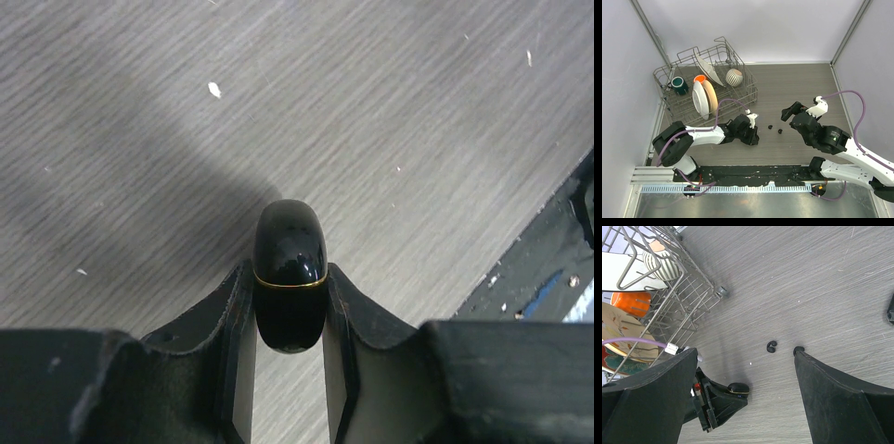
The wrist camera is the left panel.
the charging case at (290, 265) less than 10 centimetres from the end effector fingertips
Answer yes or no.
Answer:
Yes.
